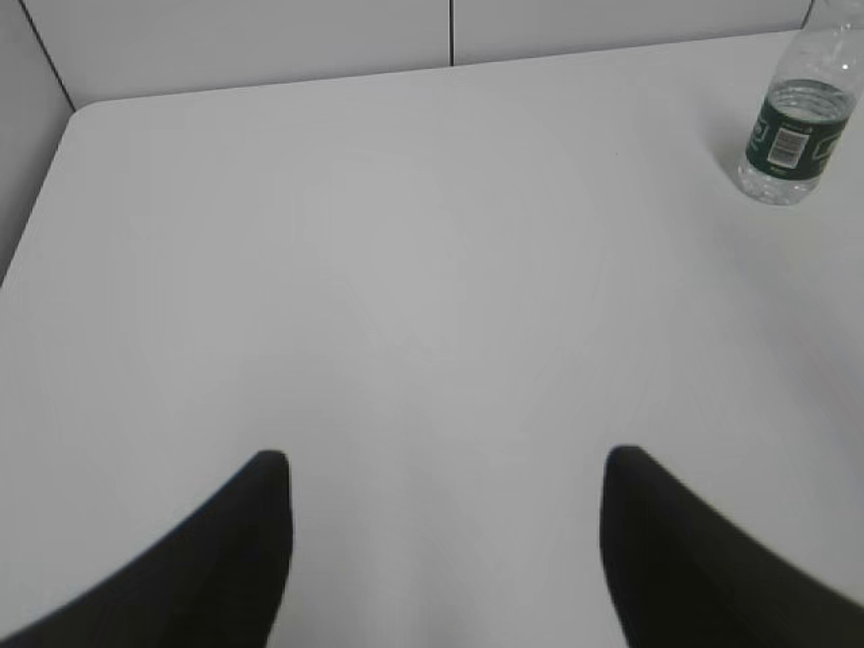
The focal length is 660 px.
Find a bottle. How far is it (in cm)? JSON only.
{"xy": [817, 84], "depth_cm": 47.2}
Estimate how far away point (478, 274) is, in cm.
49.2
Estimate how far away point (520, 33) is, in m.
0.717
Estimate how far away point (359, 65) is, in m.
0.716
